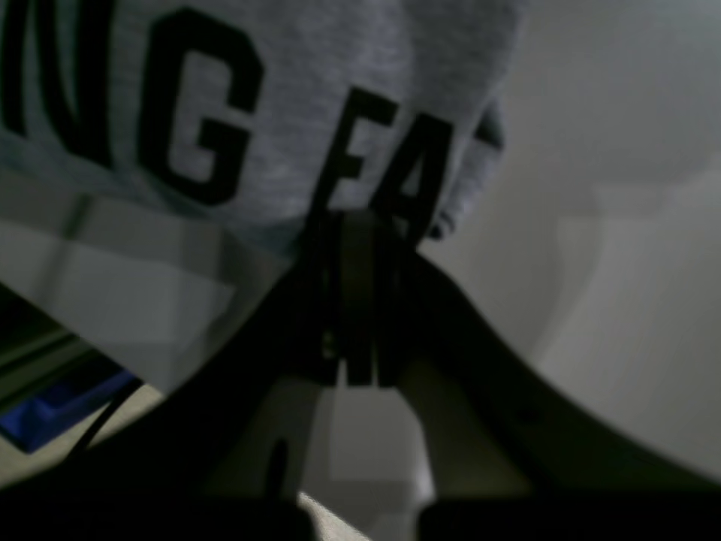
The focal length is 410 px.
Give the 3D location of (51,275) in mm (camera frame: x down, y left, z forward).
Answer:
(2, 110, 149)

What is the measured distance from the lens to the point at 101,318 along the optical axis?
151 millimetres

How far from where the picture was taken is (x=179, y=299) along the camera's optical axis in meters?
0.147

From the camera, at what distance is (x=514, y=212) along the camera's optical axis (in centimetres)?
13.2

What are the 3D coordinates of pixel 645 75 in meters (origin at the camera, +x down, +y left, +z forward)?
(-0.059, -0.086, 0.122)

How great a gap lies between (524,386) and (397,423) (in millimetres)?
100

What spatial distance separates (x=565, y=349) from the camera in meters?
0.142

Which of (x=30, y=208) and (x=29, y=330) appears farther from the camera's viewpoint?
(x=29, y=330)

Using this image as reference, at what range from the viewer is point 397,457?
155 mm

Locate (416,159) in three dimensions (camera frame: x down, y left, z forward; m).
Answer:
(-0.033, -0.017, 0.124)

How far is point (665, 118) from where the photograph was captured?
12.4 centimetres

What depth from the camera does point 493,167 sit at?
12.9cm

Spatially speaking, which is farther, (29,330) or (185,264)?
(29,330)

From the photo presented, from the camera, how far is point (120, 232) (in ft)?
0.471

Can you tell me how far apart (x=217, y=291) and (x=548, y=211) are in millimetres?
115

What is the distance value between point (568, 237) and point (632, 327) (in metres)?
0.040

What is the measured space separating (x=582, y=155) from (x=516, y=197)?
2.4 cm

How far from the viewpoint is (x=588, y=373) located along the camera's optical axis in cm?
14.3

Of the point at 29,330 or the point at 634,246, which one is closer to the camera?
the point at 634,246

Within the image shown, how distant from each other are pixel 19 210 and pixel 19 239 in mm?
10
